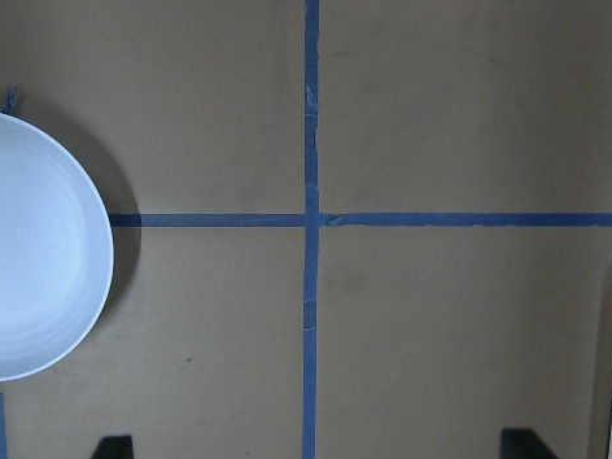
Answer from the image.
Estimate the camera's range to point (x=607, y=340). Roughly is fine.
47 cm
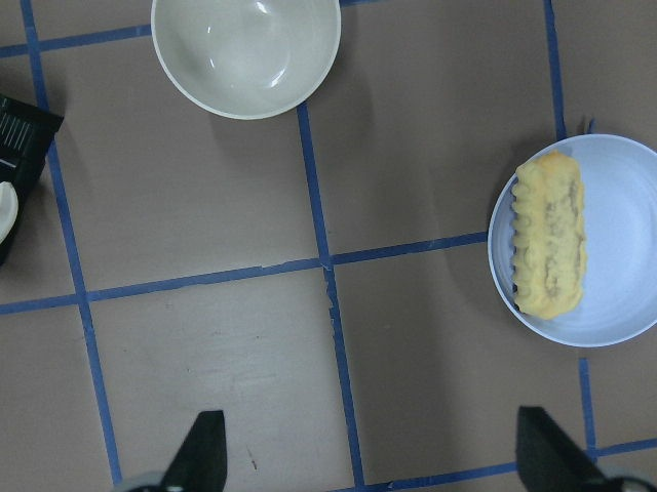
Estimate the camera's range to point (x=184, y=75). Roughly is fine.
41 cm
